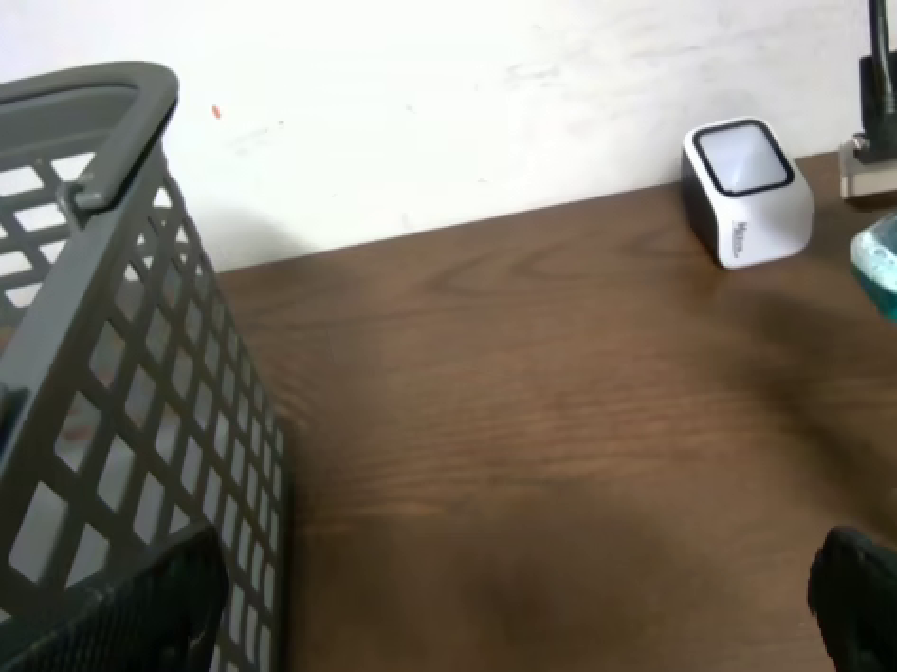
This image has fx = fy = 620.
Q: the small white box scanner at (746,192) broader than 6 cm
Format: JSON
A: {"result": true}
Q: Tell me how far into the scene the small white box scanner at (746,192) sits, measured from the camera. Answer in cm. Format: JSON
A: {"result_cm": 53.3}
